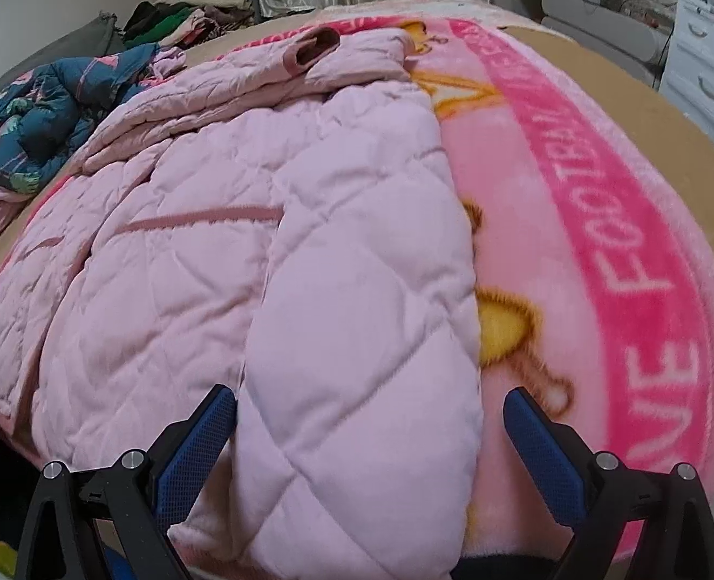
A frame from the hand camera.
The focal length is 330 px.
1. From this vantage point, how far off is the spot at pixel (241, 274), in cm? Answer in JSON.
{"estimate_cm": 14.1}
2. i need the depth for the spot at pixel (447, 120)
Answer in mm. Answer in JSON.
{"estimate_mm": 252}
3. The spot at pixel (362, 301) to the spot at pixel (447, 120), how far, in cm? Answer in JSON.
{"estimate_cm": 21.4}
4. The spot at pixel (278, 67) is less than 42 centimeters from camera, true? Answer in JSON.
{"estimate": true}
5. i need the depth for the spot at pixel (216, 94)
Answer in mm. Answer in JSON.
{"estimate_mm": 279}
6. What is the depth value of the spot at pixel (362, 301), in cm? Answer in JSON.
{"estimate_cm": 12.0}
